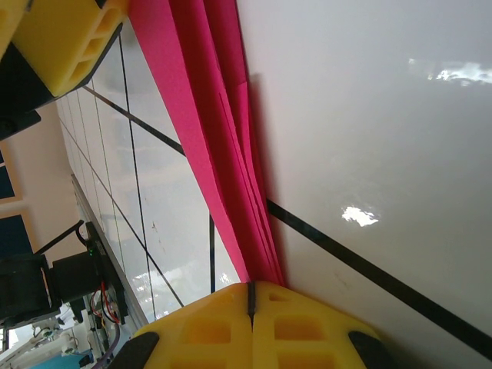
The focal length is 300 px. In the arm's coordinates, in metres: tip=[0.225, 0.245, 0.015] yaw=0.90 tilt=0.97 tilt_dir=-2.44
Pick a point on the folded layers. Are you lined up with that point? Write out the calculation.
Folded layers: at (192, 115)
Going straight down, the gripper lands at: (269, 291)
Offset right in the picture ≈ -0.023 m
Offset up in the picture ≈ 0.055 m
Picture right, in the arm's axes = (cos(yaw), sin(yaw)) = (cos(0.90), sin(0.90)) = (0.622, 0.783)
Picture up, in the arm's axes = (-sin(yaw), cos(yaw)) = (-0.783, 0.622)
Move = offset right × picture right + offset up × picture up = -0.023 × (0.622, 0.783) + 0.055 × (-0.783, 0.622) = (-0.057, 0.016) m
New position = tip + move = (0.225, 0.245) + (-0.057, 0.016) = (0.168, 0.261) m
Distance to move = √((-0.057)² + 0.016²) = 0.059 m
Lined up (within 0.02 m)? 0.059 ≥ 0.02, so no
